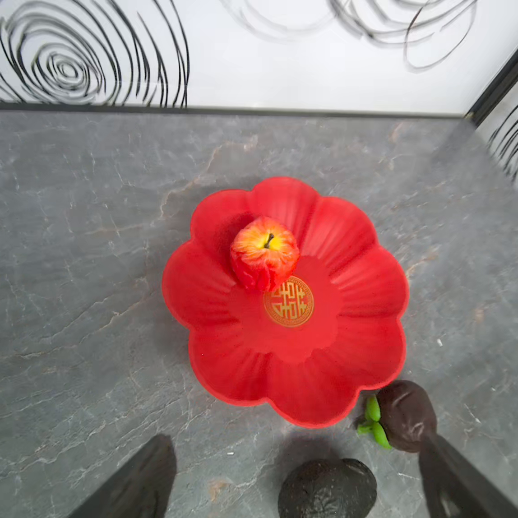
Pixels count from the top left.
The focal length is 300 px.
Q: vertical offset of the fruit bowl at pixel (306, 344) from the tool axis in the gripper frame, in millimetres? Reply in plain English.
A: For the arm to point straight at the fruit bowl at pixel (306, 344), its up/down shift in gripper coordinates is 126 mm down.
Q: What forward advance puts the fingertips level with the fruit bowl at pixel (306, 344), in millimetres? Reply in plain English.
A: The forward offset of the fruit bowl at pixel (306, 344) from the gripper's fingertips along the approach axis is 205 mm.
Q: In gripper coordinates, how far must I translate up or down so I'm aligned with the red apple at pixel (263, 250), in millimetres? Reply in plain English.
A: The TCP, moving up or down in gripper coordinates to center on the red apple at pixel (263, 250), needs to go 24 mm down.
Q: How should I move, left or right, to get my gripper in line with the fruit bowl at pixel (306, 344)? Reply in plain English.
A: The fruit bowl at pixel (306, 344) is positioned to the gripper's right.
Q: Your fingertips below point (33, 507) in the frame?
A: No.
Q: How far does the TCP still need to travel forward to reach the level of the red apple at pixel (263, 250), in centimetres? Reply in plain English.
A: The along-axis distance from the fingertips to the red apple at pixel (263, 250) works out to 21.1 cm.
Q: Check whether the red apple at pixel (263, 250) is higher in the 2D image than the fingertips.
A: Yes.
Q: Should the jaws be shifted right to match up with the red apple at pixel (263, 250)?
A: No.
